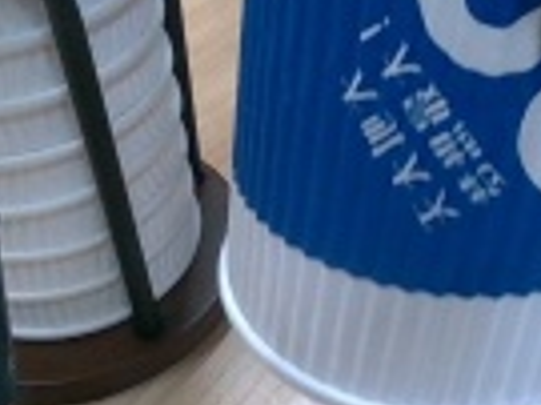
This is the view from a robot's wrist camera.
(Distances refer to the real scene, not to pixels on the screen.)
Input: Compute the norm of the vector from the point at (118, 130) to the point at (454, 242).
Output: 119 mm.
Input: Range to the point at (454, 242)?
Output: 110 mm.
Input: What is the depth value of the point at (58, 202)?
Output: 213 mm.
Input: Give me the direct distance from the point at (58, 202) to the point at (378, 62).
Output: 128 mm.
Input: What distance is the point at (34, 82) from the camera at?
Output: 193 mm.
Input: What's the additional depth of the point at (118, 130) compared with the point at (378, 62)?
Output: 108 mm.
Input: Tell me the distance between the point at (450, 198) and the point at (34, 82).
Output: 115 mm.
